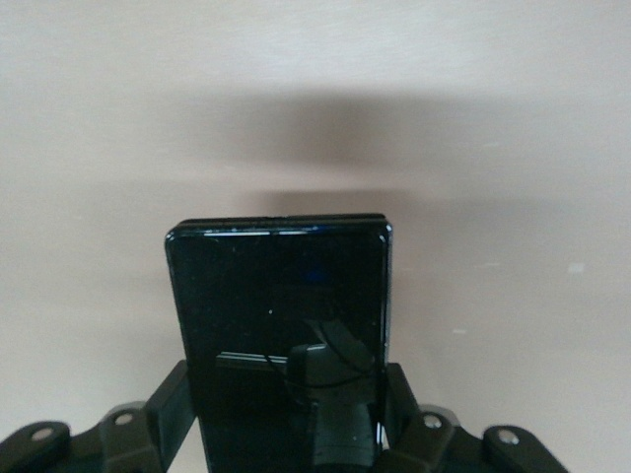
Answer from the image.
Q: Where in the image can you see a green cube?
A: green cube not visible
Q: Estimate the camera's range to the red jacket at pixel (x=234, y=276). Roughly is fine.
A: no red jacket visible
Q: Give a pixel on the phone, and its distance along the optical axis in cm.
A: (x=281, y=296), 12 cm
